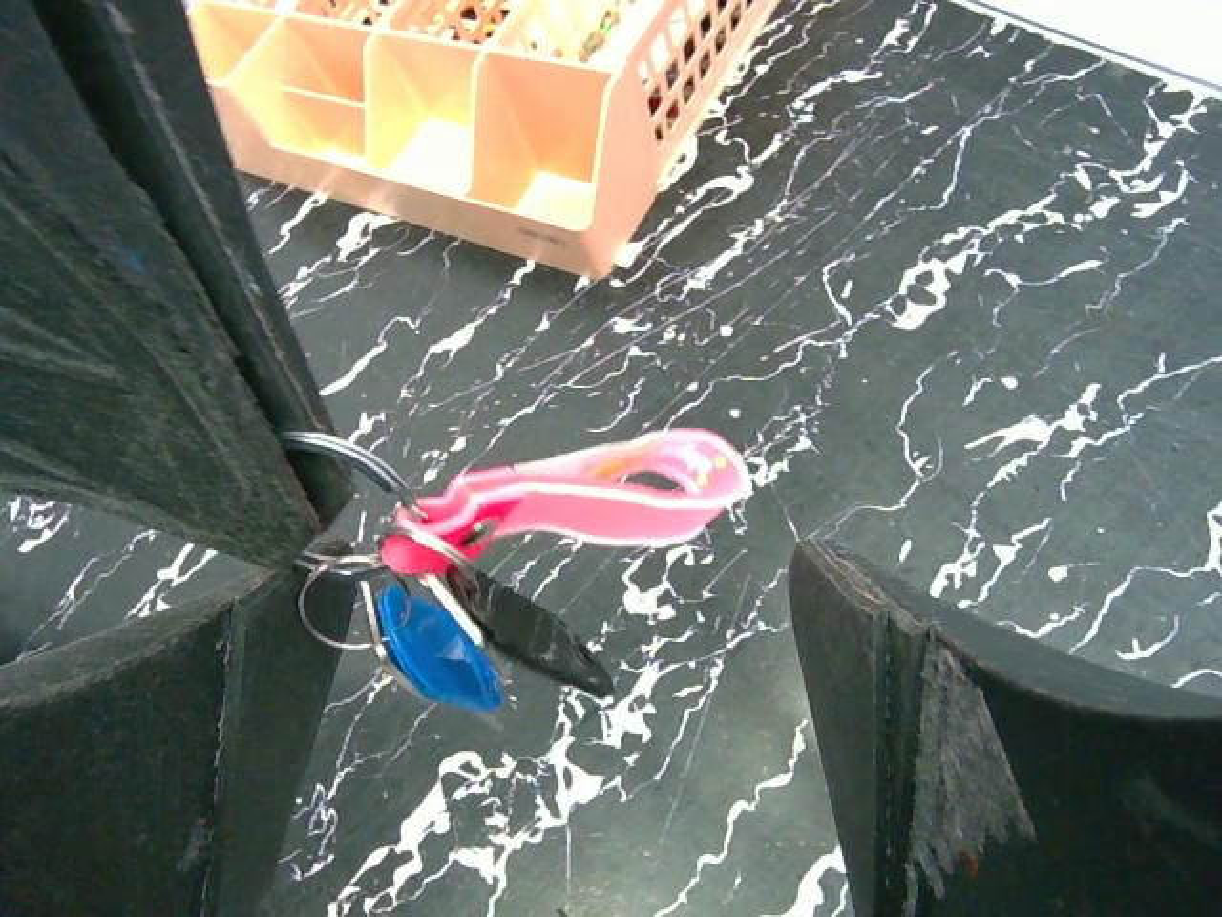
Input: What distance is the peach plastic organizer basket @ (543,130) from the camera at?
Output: 43.0 cm
